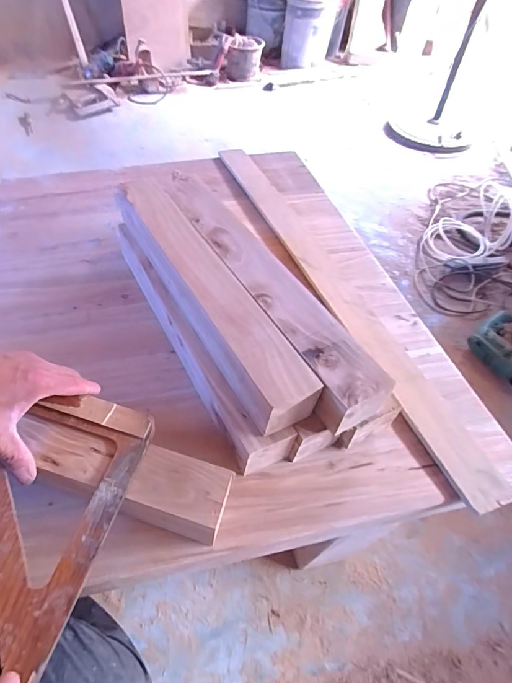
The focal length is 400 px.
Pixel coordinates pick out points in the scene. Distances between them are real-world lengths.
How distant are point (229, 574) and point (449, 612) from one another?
1.531ft

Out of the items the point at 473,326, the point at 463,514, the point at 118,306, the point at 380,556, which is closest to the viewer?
the point at 118,306

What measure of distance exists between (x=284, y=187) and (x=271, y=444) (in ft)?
2.05

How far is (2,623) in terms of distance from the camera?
0.858 ft

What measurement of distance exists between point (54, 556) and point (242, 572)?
558mm

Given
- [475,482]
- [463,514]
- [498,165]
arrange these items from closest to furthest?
[475,482]
[463,514]
[498,165]

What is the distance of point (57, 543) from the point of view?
0.36m

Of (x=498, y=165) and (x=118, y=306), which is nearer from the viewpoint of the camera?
(x=118, y=306)

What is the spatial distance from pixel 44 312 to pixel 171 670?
2.274 ft

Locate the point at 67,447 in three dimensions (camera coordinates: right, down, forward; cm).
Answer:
(-19.0, 10.7, 36.7)

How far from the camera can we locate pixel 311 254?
0.69m

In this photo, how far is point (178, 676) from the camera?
0.68m

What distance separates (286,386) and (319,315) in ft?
0.34

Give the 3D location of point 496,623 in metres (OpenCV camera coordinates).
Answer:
(0.503, 0.605, 0.880)

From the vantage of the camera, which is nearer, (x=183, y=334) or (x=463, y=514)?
(x=183, y=334)

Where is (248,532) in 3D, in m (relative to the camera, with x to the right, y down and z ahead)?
(-0.011, 0.197, 0.394)

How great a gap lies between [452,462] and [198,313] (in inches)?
13.20

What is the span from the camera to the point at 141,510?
0.39 m

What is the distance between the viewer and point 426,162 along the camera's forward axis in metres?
2.25

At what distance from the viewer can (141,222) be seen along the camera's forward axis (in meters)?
0.55

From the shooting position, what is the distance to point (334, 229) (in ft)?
2.55

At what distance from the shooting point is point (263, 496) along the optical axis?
424 millimetres

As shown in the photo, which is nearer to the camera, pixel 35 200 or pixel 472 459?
pixel 472 459
